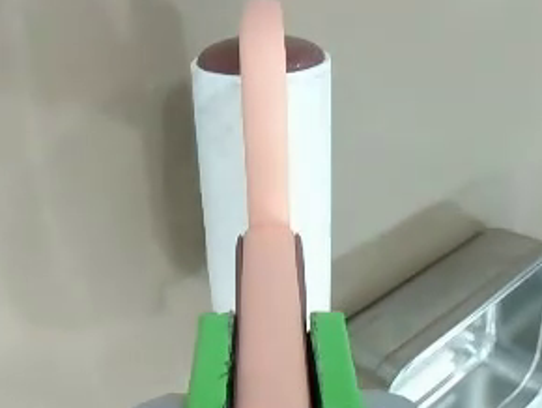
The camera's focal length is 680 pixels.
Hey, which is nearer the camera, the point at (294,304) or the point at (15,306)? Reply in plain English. The point at (294,304) is closest.
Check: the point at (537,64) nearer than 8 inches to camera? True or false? false
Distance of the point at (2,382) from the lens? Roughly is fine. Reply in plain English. About 9 inches from the camera.
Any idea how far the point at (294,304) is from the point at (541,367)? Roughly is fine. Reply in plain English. 14 inches
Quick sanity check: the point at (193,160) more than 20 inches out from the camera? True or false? false
